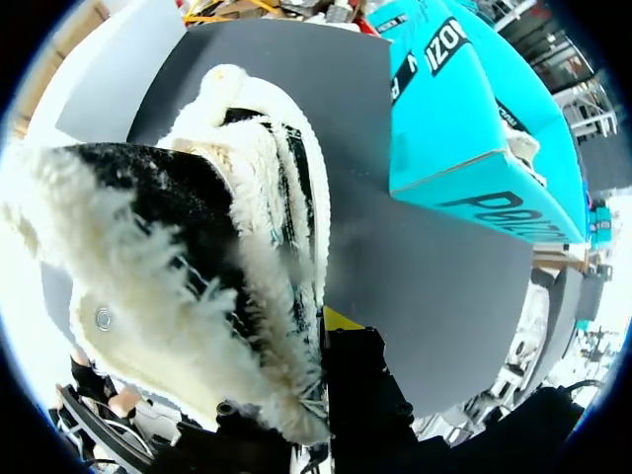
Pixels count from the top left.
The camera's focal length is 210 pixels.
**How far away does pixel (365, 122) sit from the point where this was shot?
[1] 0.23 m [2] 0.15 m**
[1] 0.23 m

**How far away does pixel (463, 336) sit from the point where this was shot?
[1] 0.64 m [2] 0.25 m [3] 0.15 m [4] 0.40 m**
[2] 0.25 m

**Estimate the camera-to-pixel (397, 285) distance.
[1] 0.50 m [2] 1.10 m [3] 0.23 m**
[3] 0.23 m

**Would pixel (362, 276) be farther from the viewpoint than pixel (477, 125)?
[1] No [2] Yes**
[2] Yes

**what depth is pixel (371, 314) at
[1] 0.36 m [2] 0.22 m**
[2] 0.22 m

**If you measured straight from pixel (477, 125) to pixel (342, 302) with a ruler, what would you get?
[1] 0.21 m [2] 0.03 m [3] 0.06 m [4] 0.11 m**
[1] 0.21 m

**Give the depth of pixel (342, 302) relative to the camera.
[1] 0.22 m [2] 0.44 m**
[1] 0.22 m

